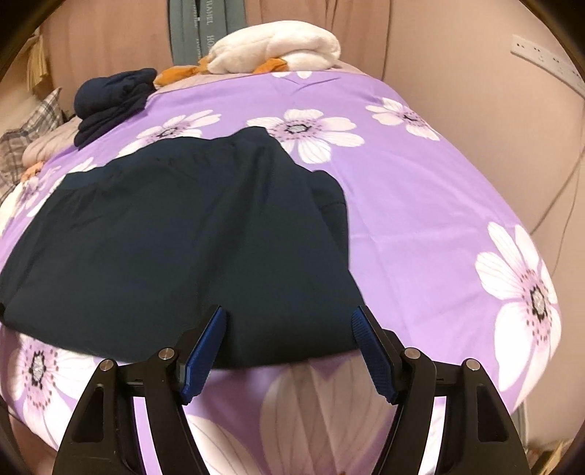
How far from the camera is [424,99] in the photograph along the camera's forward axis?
788 mm

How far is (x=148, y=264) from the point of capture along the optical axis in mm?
152

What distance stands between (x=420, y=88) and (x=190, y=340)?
130.8cm

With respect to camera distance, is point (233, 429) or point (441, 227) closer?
point (233, 429)

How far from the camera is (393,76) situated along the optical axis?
37.76 inches

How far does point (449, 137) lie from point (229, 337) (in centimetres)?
108.7

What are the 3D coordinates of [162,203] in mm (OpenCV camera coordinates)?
(-128, -46, 195)

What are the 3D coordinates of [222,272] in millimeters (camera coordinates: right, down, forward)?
(-46, 15, 144)

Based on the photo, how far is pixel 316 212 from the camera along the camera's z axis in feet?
0.533

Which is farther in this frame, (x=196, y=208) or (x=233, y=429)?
(x=196, y=208)

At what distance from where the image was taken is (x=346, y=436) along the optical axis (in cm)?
10.0

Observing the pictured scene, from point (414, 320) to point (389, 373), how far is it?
10.2 cm

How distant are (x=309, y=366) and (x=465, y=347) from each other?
0.128 meters

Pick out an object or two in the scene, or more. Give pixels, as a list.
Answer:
- white socket strip (540, 54)

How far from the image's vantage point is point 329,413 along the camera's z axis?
111mm

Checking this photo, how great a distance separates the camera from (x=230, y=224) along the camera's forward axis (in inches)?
6.41

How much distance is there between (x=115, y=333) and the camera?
0.117m
